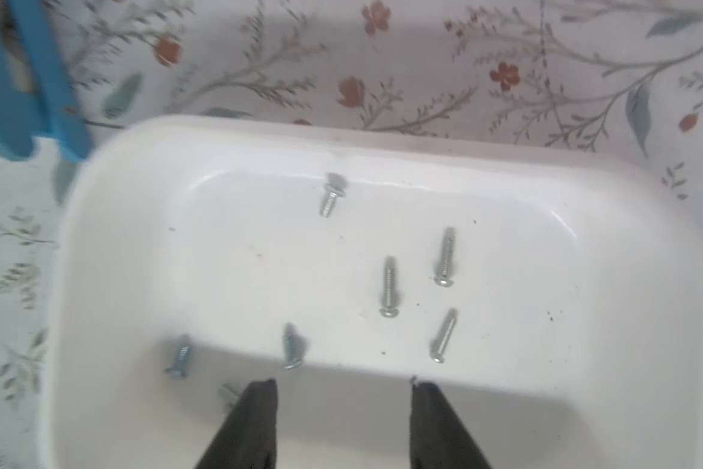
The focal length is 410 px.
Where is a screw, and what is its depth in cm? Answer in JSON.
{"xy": [440, 343], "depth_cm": 20.9}
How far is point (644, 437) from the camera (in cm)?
16.4
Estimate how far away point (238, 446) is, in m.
0.073
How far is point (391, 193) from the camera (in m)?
0.211
